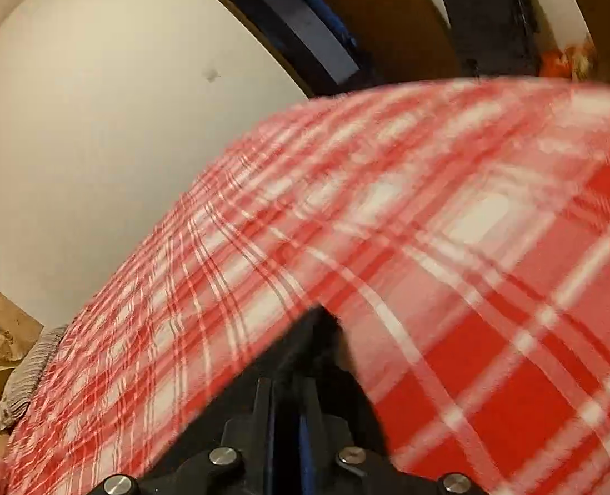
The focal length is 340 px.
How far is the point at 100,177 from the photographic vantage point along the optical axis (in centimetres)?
201.6

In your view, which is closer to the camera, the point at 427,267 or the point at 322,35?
the point at 427,267

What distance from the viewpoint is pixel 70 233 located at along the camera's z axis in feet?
6.532

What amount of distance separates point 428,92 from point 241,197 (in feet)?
1.570

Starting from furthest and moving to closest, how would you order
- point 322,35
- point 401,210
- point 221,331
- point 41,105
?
point 322,35 → point 41,105 → point 221,331 → point 401,210

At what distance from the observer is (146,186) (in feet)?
7.083

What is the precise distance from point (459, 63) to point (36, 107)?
289.7 centimetres

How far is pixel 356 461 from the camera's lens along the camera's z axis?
0.072 metres

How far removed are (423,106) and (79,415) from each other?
909mm

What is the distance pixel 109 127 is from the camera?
1.964m

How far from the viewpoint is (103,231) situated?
2102 millimetres

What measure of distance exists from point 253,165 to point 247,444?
93.1 centimetres

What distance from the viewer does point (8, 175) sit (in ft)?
5.639

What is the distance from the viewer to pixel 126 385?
497 mm

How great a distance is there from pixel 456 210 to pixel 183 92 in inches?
91.90

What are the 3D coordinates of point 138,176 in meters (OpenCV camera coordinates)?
(-1.121, -0.520, 2.121)

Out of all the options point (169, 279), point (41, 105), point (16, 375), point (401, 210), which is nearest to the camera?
point (401, 210)

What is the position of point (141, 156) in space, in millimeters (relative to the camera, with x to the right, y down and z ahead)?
(-1094, -660, 2097)

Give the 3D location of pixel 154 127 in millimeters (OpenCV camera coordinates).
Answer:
(-1003, -858, 2086)

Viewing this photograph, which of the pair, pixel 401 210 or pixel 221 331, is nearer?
pixel 401 210

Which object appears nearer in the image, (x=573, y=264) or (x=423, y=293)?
(x=573, y=264)

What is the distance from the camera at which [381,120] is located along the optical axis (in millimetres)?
597

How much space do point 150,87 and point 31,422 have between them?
210.1cm
